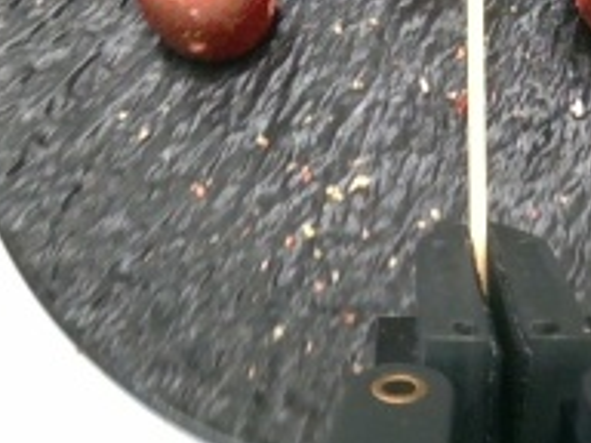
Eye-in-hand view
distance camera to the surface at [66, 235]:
5.6 in
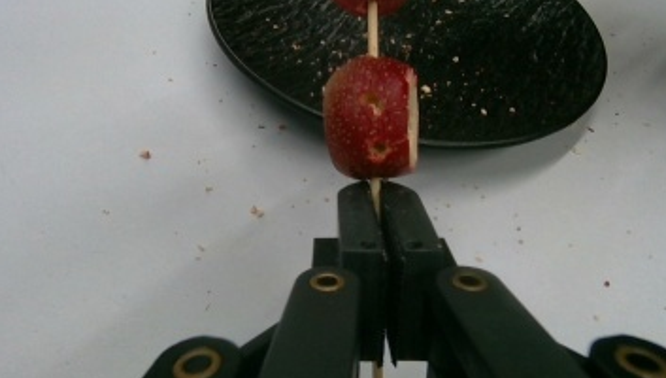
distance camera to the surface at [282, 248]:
5.9 in
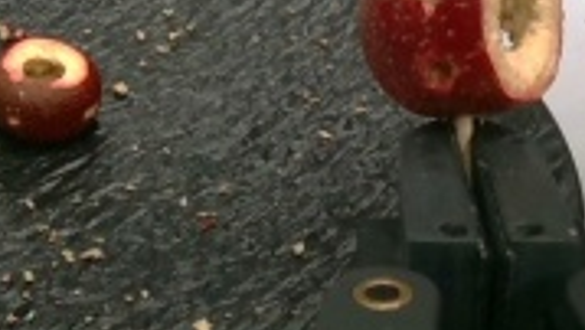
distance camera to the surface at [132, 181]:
8.0 in
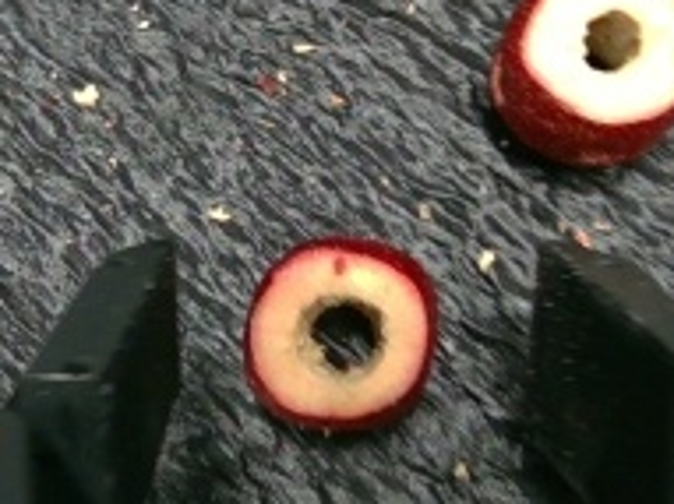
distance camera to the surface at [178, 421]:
5.0 in
